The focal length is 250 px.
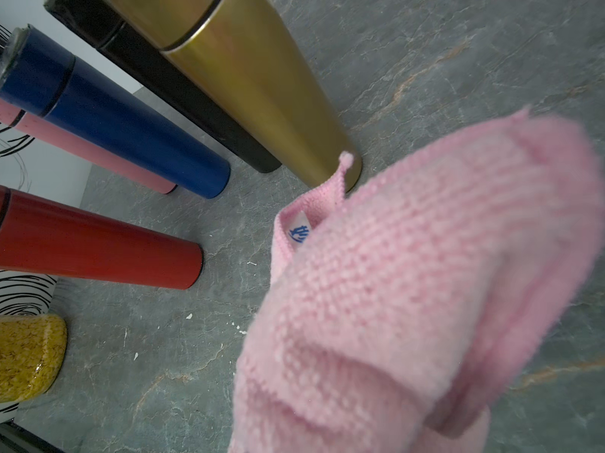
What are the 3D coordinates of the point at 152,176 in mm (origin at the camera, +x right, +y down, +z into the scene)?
(-239, -75, 411)

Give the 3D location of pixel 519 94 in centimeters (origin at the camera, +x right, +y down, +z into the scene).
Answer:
(18.8, -10.6, 21.3)

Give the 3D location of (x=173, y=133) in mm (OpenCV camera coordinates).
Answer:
(-155, -105, 308)

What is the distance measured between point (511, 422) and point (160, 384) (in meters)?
0.375

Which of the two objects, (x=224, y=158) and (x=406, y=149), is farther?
(x=224, y=158)

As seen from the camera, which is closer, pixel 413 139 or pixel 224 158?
pixel 413 139

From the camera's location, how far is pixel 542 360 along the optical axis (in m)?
0.165

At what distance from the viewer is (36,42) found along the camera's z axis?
21.1 centimetres

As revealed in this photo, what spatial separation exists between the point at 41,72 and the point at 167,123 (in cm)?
10.7

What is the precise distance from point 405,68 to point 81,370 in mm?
651

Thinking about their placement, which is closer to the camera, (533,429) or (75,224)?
(533,429)

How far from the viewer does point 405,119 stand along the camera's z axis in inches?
10.29

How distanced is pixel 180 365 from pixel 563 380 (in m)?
0.372

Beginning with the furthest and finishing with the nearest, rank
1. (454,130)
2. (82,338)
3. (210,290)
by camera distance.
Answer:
(82,338) > (210,290) > (454,130)

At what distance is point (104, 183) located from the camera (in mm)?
608

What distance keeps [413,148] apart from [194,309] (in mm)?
323

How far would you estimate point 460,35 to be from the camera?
25.5cm

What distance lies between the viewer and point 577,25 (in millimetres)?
205

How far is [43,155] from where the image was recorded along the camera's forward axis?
0.659 m

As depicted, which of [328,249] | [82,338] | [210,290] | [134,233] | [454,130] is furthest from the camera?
[82,338]

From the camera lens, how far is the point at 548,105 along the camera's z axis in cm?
20.0

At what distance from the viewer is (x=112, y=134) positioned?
264 mm

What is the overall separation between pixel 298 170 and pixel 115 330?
412 millimetres
